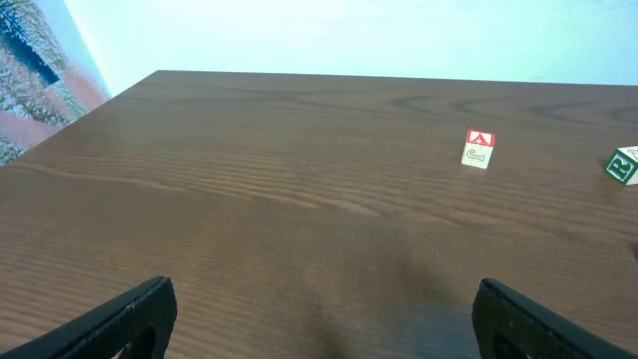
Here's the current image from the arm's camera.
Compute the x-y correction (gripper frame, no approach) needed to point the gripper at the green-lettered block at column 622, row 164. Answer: 31.3 cm right, 6.0 cm down
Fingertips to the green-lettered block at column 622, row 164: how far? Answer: 39.7 cm
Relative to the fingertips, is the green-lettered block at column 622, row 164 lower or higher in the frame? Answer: higher
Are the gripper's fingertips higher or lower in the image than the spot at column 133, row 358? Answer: higher
